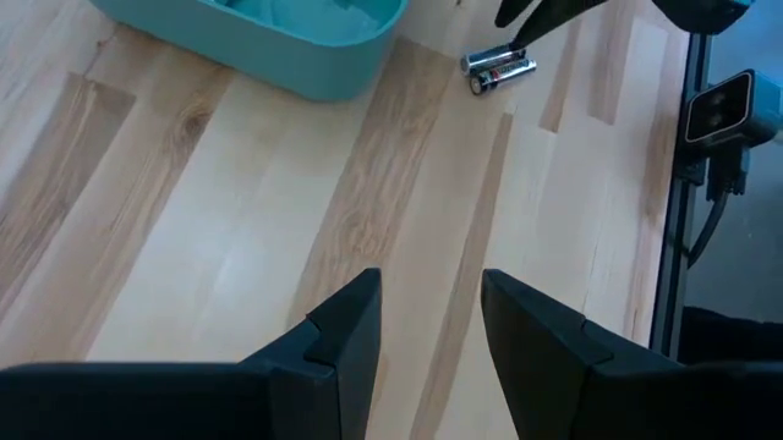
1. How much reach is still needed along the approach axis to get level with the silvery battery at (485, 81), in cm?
19.8 cm
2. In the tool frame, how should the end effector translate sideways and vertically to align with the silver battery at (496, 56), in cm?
6.1 cm to the right, 7.3 cm up
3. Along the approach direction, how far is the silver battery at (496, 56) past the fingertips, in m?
0.209 m
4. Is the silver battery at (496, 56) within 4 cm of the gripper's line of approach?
no
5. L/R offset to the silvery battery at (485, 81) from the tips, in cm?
5.2 cm to the right
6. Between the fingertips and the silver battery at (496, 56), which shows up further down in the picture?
the fingertips
